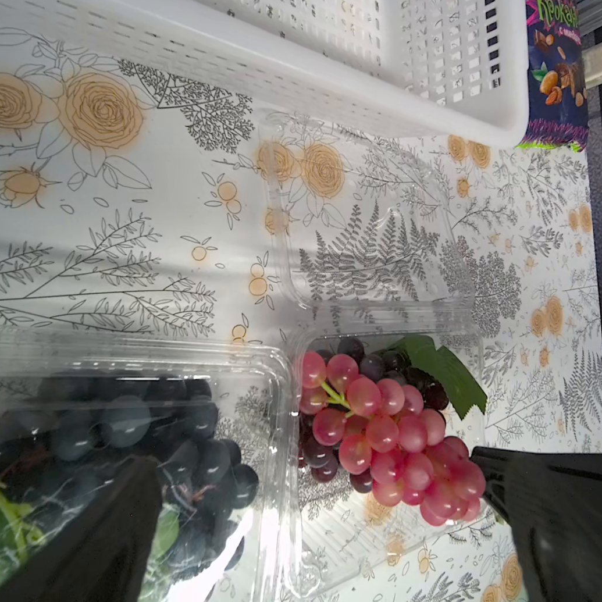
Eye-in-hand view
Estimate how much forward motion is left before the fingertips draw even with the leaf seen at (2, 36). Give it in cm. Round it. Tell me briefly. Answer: 15 centimeters more.
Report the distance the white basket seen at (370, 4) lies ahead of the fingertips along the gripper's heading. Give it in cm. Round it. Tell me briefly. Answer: 33 centimeters.
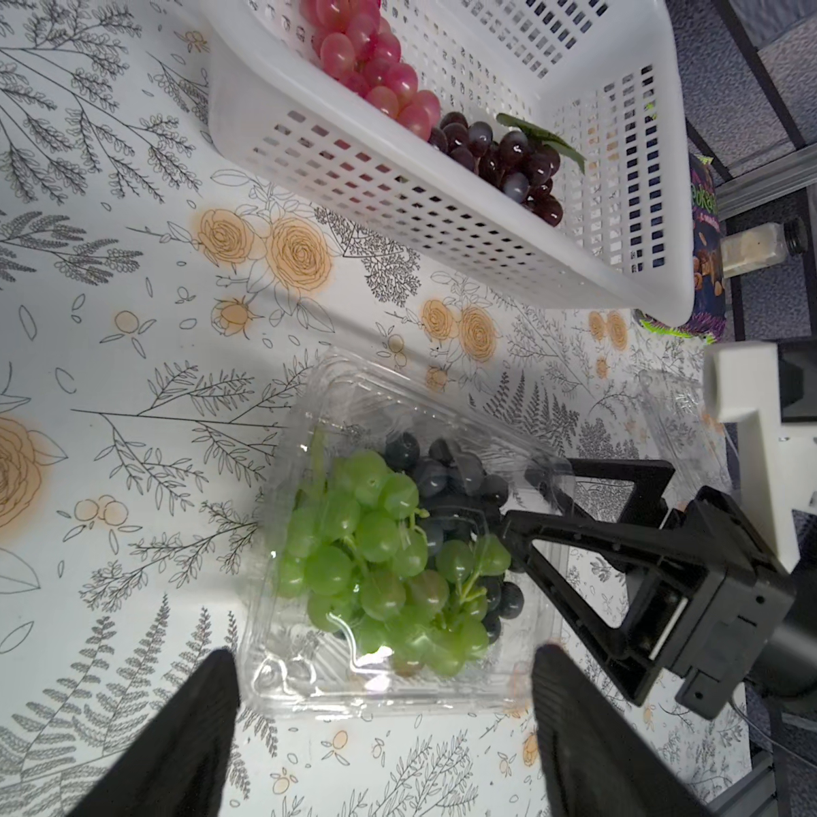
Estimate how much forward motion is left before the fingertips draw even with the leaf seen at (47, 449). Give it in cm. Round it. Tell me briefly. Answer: 9 centimeters more.
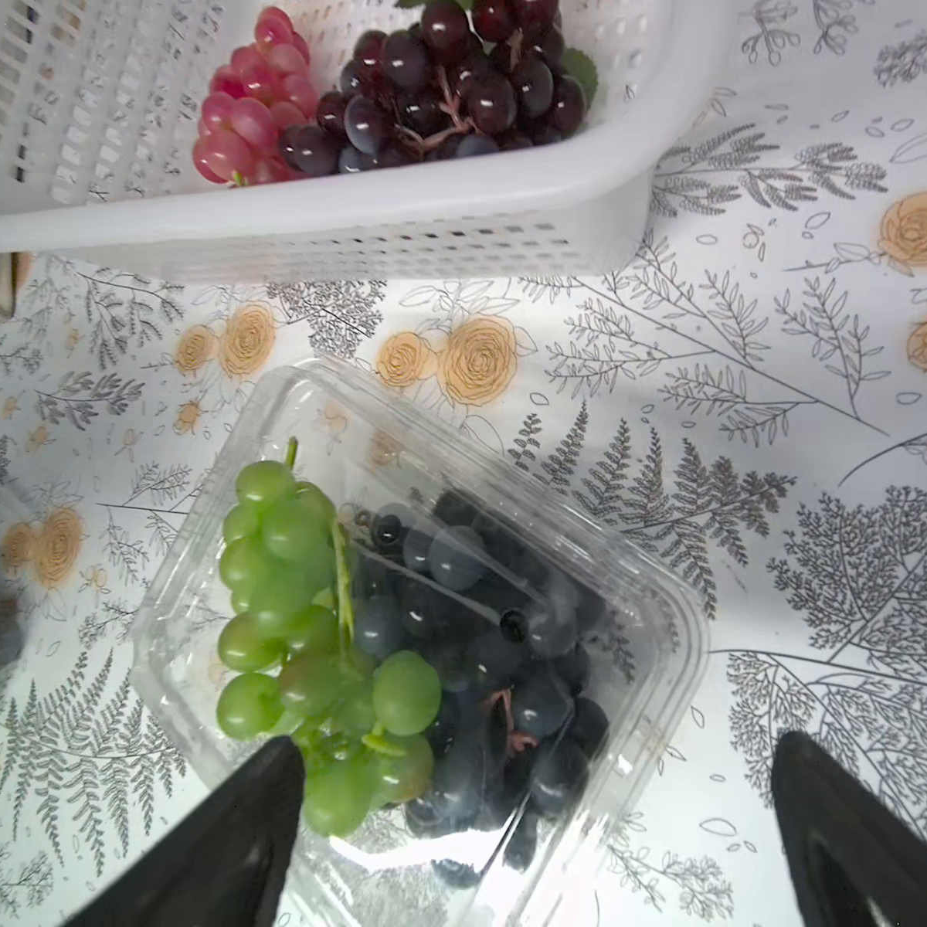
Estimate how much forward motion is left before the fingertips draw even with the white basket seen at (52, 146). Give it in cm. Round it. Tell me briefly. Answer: 24 centimeters more.
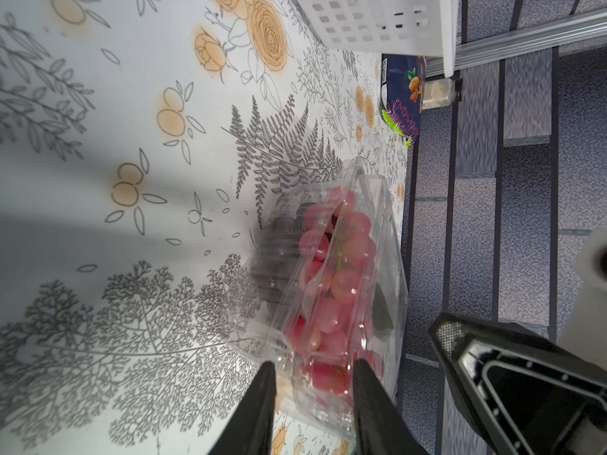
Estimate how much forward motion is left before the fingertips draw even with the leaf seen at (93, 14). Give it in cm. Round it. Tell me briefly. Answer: 5 centimeters more.
